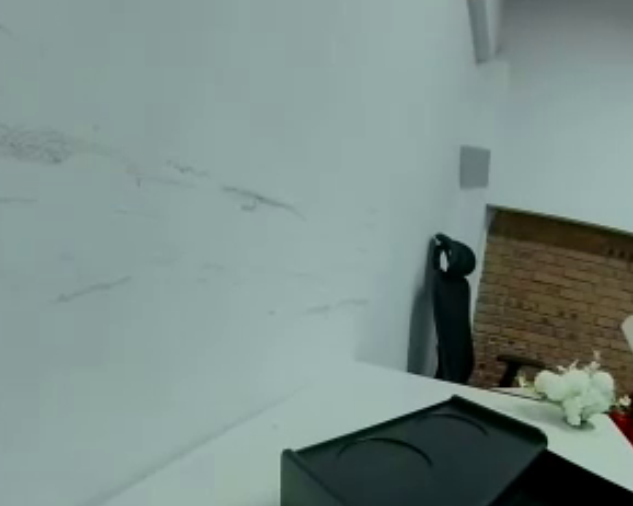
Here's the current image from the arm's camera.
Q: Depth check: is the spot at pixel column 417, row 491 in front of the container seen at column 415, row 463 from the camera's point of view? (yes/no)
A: Yes
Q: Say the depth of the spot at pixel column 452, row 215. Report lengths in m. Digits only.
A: 1.650
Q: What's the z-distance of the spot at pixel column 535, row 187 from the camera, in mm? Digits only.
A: 1520
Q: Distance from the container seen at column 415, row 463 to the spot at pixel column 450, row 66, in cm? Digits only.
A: 133.3
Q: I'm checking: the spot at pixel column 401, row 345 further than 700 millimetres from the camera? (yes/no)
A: Yes
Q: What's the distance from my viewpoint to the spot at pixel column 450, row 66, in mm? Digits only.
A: 1159
